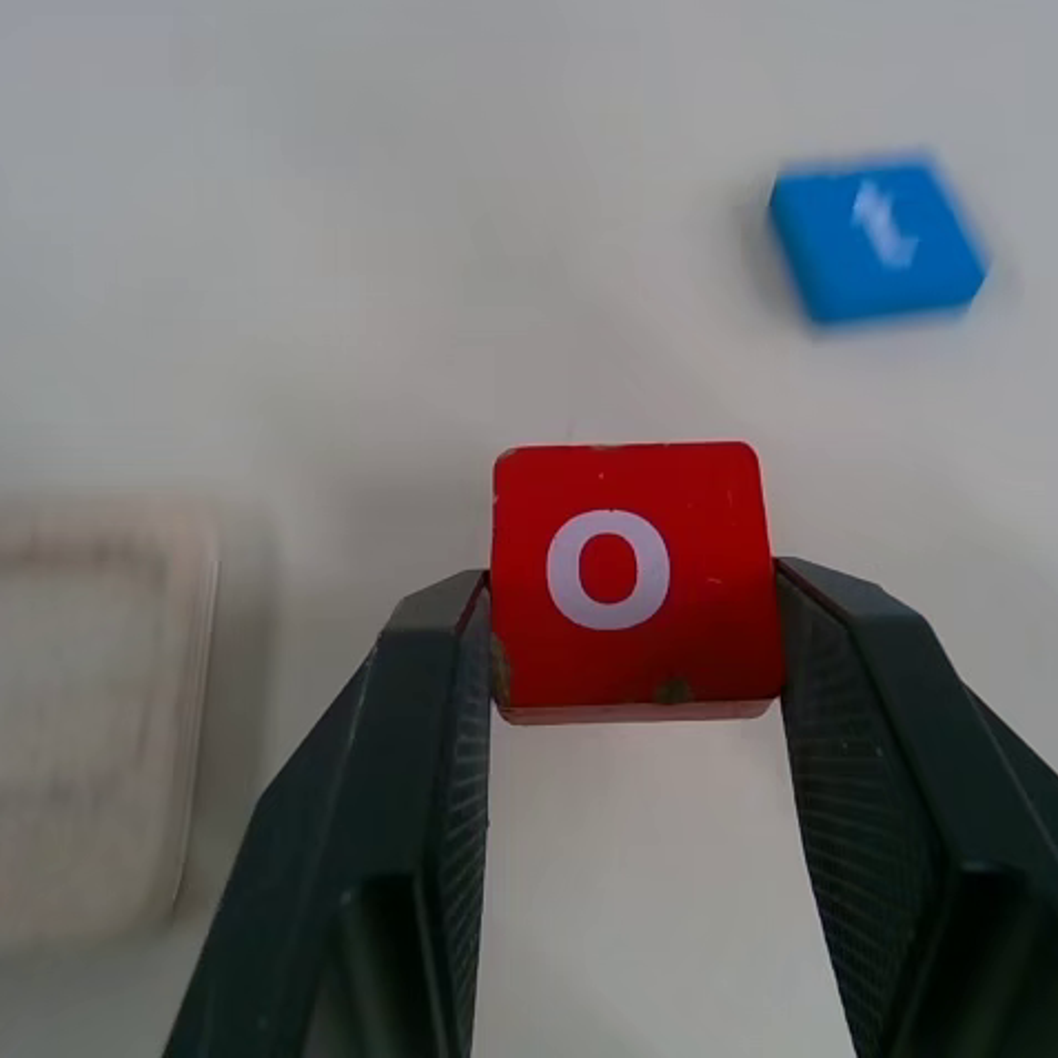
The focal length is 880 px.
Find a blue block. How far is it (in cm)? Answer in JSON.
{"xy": [872, 236], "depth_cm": 16.0}
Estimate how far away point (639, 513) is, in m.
0.10
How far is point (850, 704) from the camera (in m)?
0.07
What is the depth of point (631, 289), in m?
0.16
